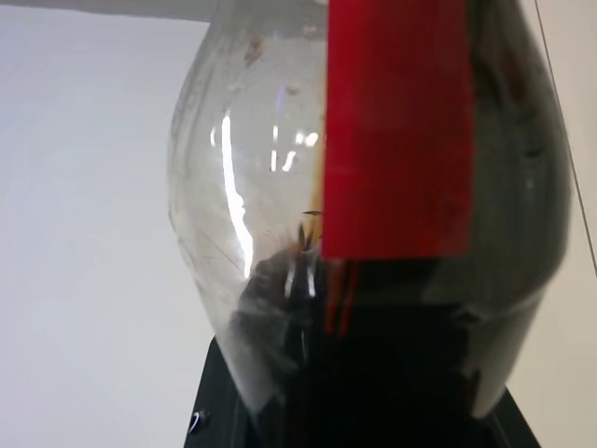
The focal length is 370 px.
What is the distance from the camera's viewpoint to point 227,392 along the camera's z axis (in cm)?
6.6

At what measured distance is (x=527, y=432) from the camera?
2.83 inches

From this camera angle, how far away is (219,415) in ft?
0.21

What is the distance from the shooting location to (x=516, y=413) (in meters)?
0.07

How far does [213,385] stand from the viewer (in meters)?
0.07
